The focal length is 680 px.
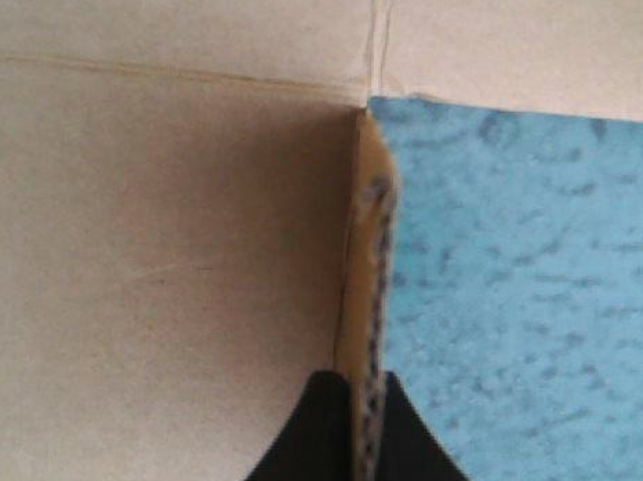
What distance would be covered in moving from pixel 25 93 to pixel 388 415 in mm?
93

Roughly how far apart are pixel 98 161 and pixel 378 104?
0.193 ft

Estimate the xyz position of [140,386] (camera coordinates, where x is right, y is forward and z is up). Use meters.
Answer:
(-0.040, 0.153, -0.032)

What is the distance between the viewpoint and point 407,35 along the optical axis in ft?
0.469

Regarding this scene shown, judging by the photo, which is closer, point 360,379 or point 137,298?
point 360,379

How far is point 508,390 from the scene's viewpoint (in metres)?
0.168

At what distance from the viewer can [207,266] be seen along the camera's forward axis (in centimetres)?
14.9

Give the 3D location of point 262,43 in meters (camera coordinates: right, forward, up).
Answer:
(-0.012, 0.139, 0.040)

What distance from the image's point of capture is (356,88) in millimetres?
144

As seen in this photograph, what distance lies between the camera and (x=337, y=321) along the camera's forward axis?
157 mm

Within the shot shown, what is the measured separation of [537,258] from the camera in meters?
0.160

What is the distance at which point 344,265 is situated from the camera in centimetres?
15.3

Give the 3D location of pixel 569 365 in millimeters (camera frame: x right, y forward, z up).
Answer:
(62, 168, -31)

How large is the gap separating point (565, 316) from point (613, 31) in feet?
0.219

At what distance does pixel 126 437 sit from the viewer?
0.509ft

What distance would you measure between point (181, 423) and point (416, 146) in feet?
0.268

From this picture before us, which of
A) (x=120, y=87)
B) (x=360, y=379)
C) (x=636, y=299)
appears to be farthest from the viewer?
(x=636, y=299)

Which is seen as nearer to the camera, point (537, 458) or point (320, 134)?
point (320, 134)

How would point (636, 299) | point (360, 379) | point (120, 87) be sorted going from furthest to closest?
point (636, 299)
point (120, 87)
point (360, 379)

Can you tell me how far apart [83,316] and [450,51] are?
9.6 cm

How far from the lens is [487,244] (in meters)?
0.157

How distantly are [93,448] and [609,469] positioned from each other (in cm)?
12.9
